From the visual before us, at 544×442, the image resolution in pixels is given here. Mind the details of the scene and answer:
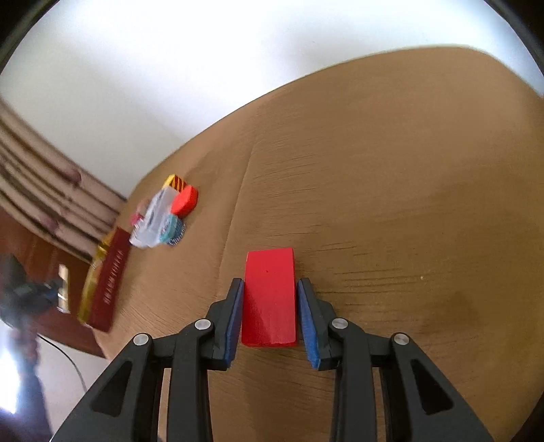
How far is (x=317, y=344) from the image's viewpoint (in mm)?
66

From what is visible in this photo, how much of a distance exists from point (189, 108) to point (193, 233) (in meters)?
0.395

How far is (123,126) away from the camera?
510 mm

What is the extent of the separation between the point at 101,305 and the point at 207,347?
43.2cm

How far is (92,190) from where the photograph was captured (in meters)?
0.825

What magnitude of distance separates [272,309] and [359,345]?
5.1 cm

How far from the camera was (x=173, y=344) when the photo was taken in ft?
0.212

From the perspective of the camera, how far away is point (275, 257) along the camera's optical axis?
0.401 feet

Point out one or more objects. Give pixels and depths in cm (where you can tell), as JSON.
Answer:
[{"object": "clear plastic case", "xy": [153, 220]}, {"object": "yellow striped cube", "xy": [175, 181], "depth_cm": 32.3}, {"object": "long dark red box", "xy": [108, 285], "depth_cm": 34.0}, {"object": "flat red rectangular block", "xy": [270, 299], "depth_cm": 10.4}]

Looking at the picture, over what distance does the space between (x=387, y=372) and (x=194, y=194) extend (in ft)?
0.956

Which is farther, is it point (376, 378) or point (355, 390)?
point (376, 378)

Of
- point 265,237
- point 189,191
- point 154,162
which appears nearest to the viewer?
point 265,237

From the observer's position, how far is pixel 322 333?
0.229 feet

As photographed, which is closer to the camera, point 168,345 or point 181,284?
point 168,345

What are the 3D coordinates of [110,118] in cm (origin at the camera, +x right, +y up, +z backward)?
(-54.0, 37.6, -47.4)

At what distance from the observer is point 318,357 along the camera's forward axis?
0.199 ft

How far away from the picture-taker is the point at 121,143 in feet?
1.882

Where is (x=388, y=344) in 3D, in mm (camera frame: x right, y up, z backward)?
(45, -44, -62)
